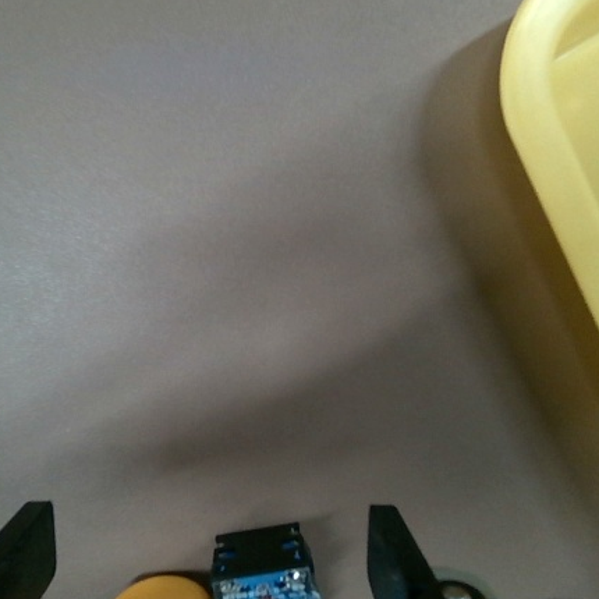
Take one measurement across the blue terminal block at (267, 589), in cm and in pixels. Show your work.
Real span ≈ 3.5 cm
Edge pixels: (213, 592), (316, 588)
Span in pixels = √((316 − 213)² + (592 − 588)²) = 103 px
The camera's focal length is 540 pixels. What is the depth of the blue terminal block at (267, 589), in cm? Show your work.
Distance = focal length × real span ÷ span in pixels = 540 × 3.5 ÷ 103 = 18.3 cm
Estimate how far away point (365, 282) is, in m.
0.189
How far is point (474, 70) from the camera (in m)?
0.178
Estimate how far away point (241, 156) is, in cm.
18.1
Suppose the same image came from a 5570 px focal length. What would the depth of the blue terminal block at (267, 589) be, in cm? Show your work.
Distance = focal length × real span ÷ span in pixels = 5570 × 3.5 ÷ 103 = 189.3 cm
